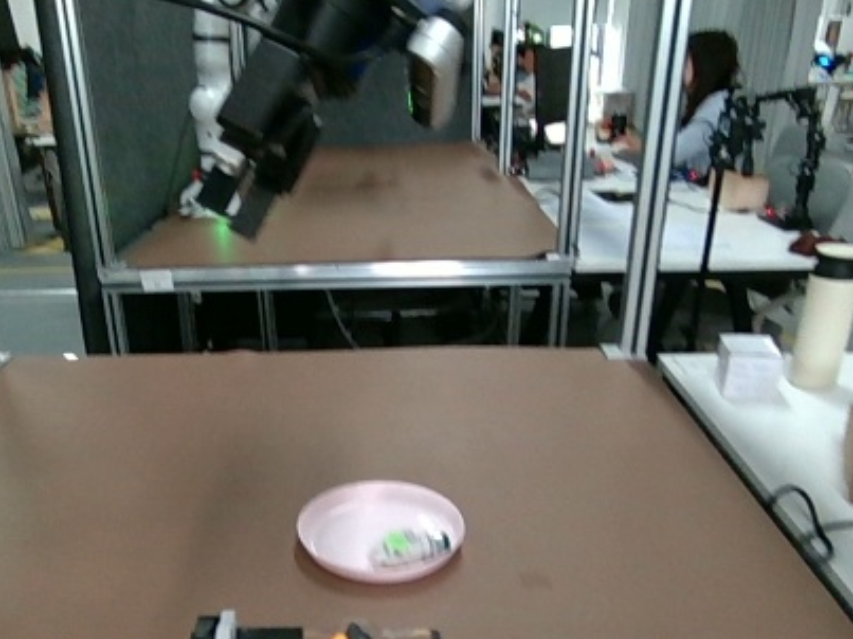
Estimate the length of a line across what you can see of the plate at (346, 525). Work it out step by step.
True span ≈ 18.2 cm
Edge pixels: (297, 532), (464, 532)
Span in pixels = 464 - 297 = 167 px
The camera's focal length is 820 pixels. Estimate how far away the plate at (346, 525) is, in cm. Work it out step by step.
Depth = focal length × true span / span in pixels = 820 × 18.2 / 167 = 89.4 cm
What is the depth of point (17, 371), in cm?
143.6
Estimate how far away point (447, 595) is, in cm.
81.7
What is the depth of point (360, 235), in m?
2.12
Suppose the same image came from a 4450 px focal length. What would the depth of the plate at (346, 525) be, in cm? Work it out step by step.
Depth = focal length × true span / span in pixels = 4450 × 18.2 / 167 = 485.0 cm
